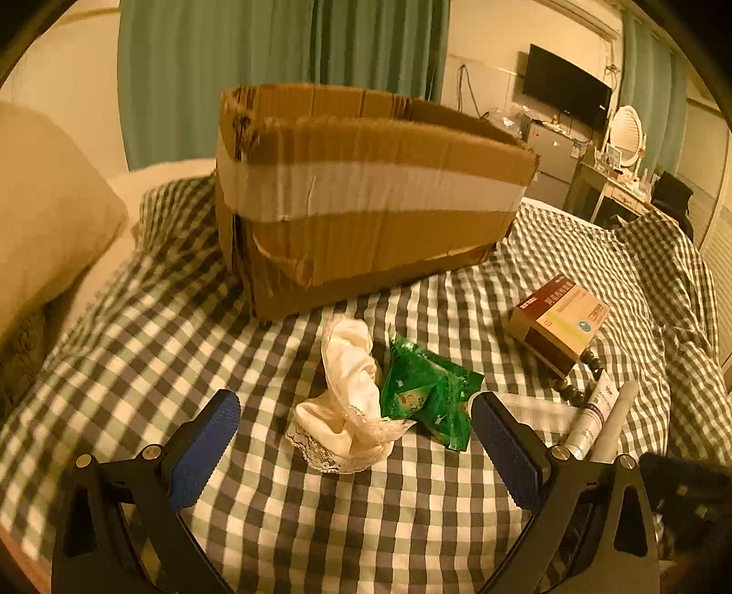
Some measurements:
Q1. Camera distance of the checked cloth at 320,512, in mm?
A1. ~125 millimetres

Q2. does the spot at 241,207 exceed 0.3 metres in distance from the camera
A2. no

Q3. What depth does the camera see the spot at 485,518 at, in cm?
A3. ~12.1 centimetres

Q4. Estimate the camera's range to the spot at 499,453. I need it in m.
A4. ~0.079 metres

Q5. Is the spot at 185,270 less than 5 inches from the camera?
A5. no

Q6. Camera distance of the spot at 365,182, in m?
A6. ~0.144 metres

